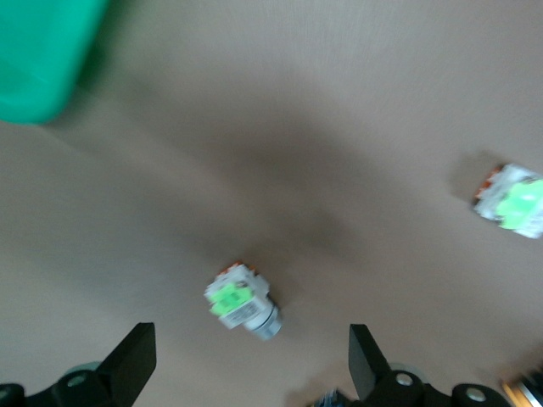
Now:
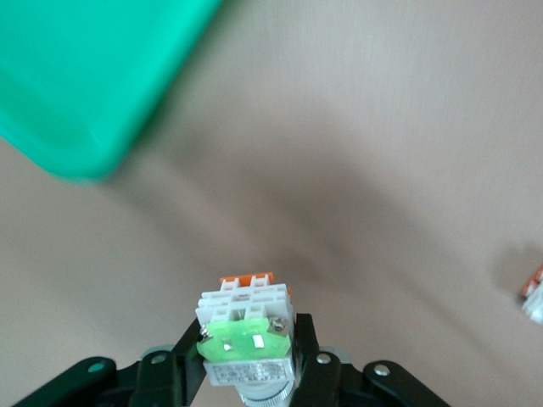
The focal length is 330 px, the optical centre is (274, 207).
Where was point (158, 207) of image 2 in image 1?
[116, 147]
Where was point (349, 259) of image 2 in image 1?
[315, 181]
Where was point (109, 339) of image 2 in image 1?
[87, 289]
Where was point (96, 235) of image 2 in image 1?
[55, 183]
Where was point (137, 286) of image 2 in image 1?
[107, 232]
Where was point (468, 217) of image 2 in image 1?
[425, 127]
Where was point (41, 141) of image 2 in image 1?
out of view
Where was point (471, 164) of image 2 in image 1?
[425, 72]
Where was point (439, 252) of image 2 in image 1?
[400, 165]
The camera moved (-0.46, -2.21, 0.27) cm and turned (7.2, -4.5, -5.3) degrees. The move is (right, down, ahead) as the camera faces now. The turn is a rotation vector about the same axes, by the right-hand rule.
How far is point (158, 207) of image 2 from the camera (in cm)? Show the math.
Match in image 1: (116, 147)
Lens distortion: small
With the camera's turn undone = (116, 147) rotated by (-7.2, 4.5, 5.3) degrees = (153, 178)
Shift in y = 178 - 207 = -29 px
Pixels from centre = 178 - 207 = -29 px
Depth = (focal length × move down - pixels from centre × move ahead) / shift = (330 × (-2.21) - (-29) × 0.27) / (-29) = (-729.3 - (-7.83)) / (-29) = -721.47 / (-29) = 24.9 cm
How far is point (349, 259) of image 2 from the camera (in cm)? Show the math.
Match in image 1: (315, 181)
Lens distortion: small
With the camera's turn undone = (315, 181) rotated by (-7.2, 4.5, 5.3) degrees = (342, 228)
Shift in y = 228 - 259 = -31 px
Pixels from centre = 228 - 207 = 21 px
Depth = (focal length × move down - pixels from centre × move ahead) / shift = (330 × (-2.21) - 21 × 0.27) / (-31) = (-729.3 - 5.67) / (-31) = -734.97 / (-31) = 23.7 cm
